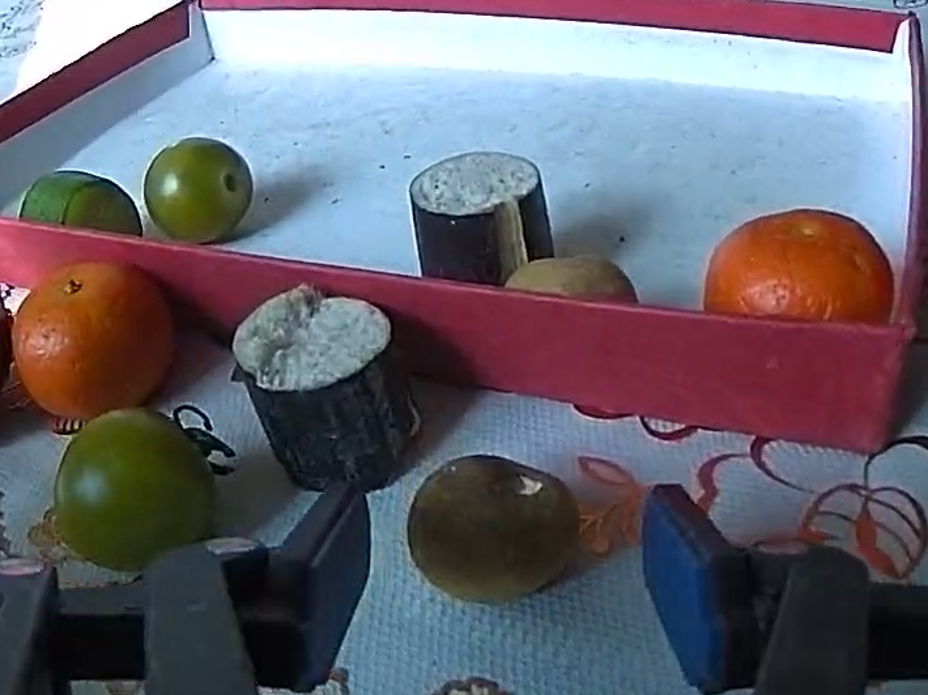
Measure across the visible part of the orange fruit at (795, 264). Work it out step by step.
True span ≈ 4.1 cm
Opposite edges: (709, 263), (891, 266)
Span in pixels = √((891 − 709)² + (266 − 263)²) = 182 px
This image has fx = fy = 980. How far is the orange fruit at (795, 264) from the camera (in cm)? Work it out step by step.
Distance from the camera = focal length × true span ÷ span in pixels = 980 × 4.1 ÷ 182 = 22.1 cm
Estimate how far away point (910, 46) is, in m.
0.315
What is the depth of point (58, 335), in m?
0.219
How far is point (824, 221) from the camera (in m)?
0.213
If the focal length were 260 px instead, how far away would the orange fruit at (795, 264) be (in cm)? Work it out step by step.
Distance from the camera = focal length × true span ÷ span in pixels = 260 × 4.1 ÷ 182 = 5.9 cm
